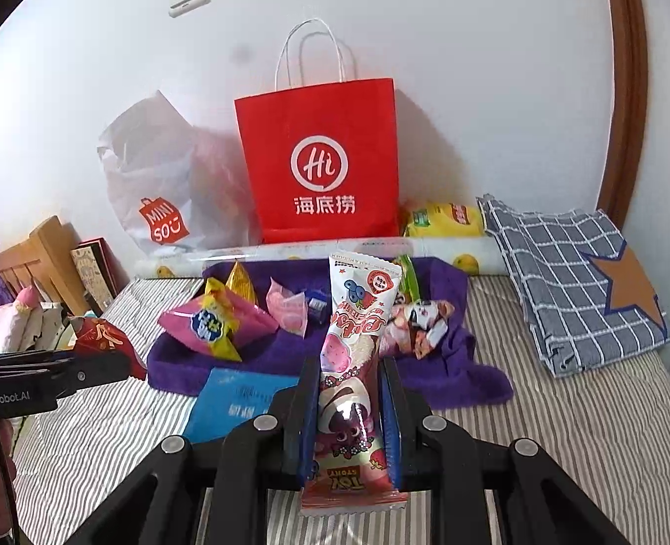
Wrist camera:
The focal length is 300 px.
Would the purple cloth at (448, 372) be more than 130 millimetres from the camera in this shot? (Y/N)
Y.
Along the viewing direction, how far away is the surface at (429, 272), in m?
0.392 metres.
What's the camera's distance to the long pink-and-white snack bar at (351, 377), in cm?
10.3 centimetres.
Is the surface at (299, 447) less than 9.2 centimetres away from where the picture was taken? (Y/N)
Y.
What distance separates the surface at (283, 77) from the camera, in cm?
43.1 centimetres.
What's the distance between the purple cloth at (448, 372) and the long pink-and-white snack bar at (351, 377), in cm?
18.6 centimetres.
